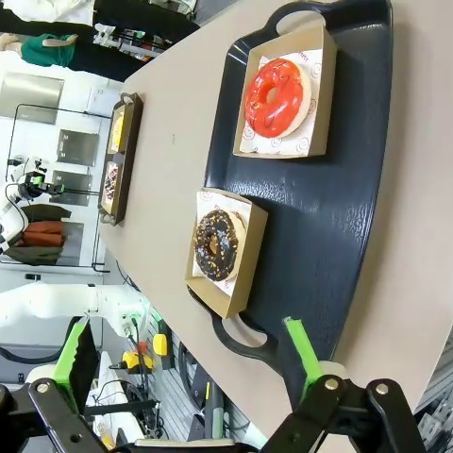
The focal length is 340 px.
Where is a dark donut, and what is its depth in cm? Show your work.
Position in the image: (214, 233)
Opposite edges: (216, 209), (216, 280)
Apparent span = 280 - 209 = 71 px
Real span ≈ 9.2 cm
Distance from the camera = focal length · real span / apparent span = 340 · 9.2 / 71 = 44.1 cm
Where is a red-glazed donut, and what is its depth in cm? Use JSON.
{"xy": [274, 118], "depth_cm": 34.4}
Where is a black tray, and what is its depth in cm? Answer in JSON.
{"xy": [317, 200], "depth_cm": 32.9}
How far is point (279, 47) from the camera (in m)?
0.36
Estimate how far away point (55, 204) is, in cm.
427.2
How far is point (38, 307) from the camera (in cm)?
100.1
